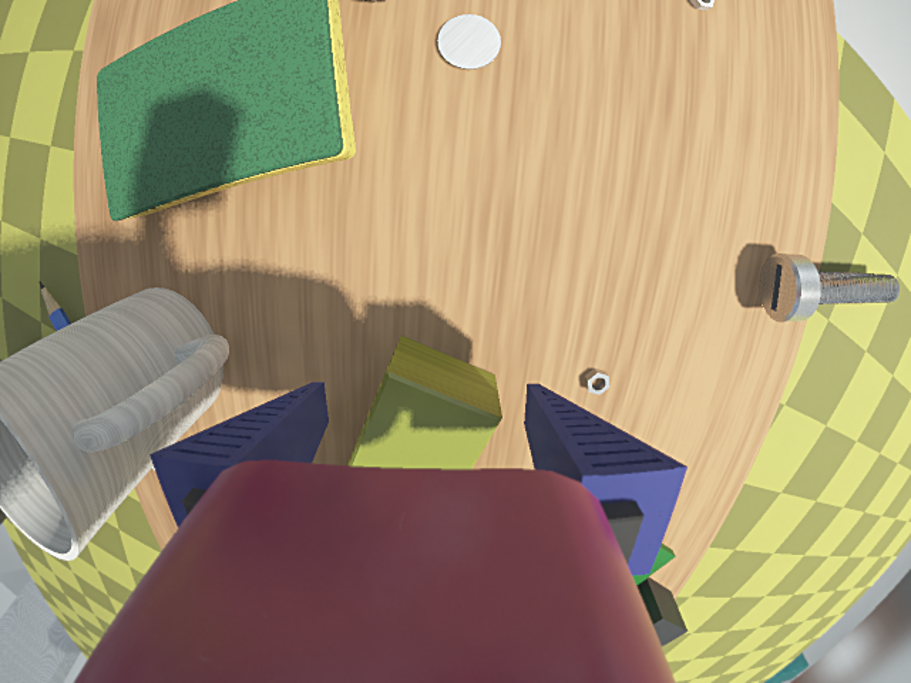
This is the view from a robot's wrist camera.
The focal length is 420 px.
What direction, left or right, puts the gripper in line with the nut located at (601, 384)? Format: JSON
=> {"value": "right"}
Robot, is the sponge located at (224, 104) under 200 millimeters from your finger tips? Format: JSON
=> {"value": true}
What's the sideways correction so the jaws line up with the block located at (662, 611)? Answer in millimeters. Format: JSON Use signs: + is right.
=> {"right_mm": 140}
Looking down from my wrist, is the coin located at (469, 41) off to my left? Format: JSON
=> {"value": false}
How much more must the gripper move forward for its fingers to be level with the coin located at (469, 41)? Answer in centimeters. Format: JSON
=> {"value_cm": 2.7}
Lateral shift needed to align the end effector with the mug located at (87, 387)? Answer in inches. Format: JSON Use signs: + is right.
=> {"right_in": -4.2}
